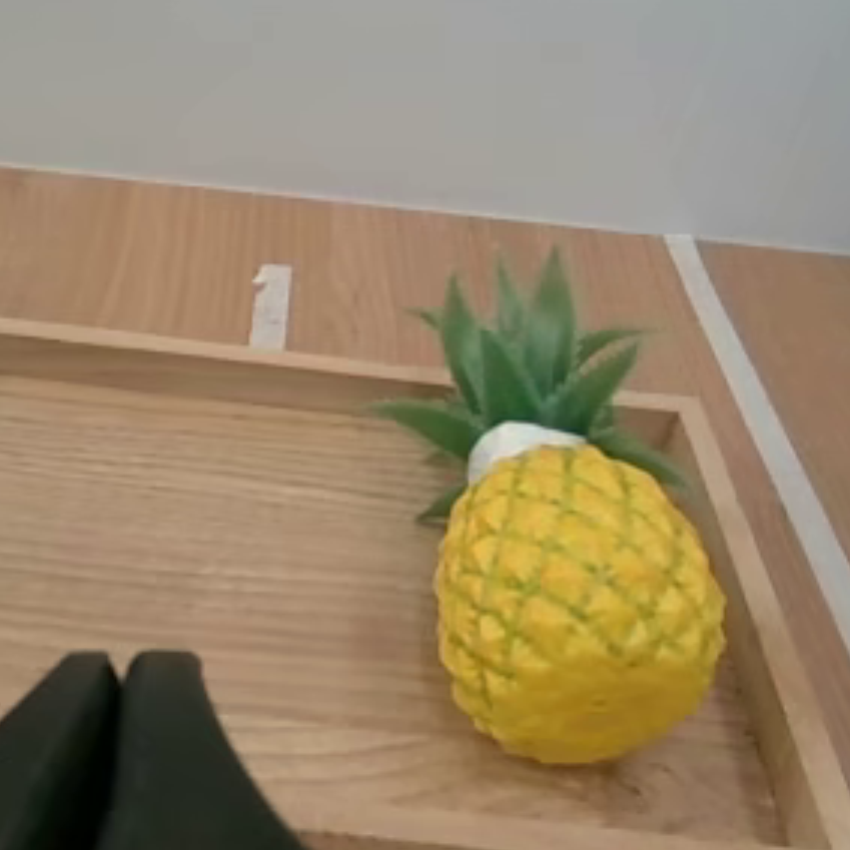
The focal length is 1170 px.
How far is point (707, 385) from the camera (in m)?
0.394
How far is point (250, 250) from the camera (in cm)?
44.3
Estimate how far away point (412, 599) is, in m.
0.291
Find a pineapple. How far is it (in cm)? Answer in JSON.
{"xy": [575, 590], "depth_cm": 22.2}
